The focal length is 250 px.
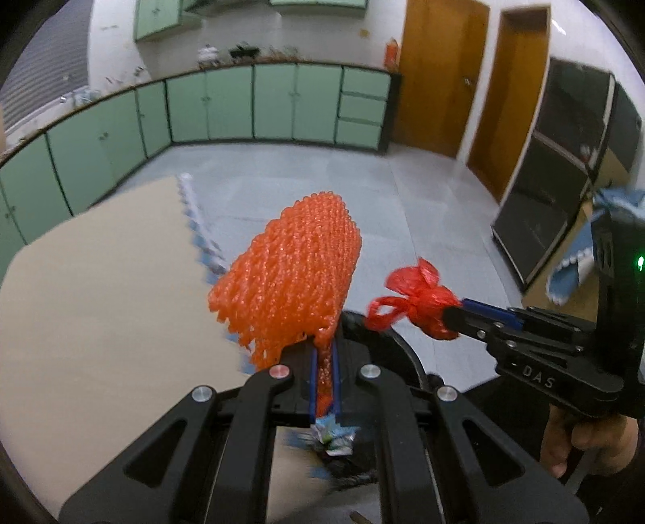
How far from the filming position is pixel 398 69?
1821 mm

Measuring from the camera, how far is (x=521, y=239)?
1001mm

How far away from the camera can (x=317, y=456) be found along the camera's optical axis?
141mm

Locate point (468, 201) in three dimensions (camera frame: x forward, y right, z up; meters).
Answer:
(1.614, 1.088, 0.478)

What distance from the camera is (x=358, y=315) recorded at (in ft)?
1.569

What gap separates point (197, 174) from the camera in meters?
1.538

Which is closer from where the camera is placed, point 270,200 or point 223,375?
point 223,375

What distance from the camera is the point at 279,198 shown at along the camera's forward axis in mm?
1344

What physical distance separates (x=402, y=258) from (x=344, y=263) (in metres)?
1.007

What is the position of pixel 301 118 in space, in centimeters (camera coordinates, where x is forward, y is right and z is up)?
(184.4, -19.1, 123.4)

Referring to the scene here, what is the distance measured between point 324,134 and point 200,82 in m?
1.288

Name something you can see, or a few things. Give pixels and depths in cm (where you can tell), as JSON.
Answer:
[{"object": "black bin", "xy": [403, 355], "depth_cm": 43.2}, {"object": "red bag", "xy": [415, 304], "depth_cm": 16.9}, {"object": "counter", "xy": [101, 282]}, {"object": "orange net", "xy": [288, 274]}]

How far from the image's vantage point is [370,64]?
1808mm

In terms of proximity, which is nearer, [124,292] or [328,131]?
[124,292]

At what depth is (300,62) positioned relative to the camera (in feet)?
4.881

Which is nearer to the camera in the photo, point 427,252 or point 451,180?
point 427,252

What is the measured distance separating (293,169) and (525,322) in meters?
1.700

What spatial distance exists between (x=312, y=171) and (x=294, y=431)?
1675 mm
